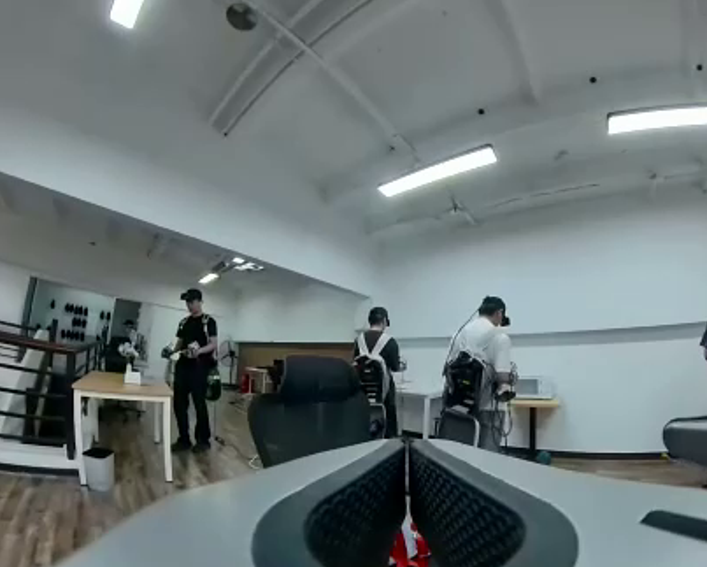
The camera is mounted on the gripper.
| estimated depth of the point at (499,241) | 123.5in. |
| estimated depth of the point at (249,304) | 271.2in. |
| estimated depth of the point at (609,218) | 86.8in. |
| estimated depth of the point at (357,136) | 110.2in. |
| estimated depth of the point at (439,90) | 83.1in. |
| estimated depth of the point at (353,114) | 99.5in. |
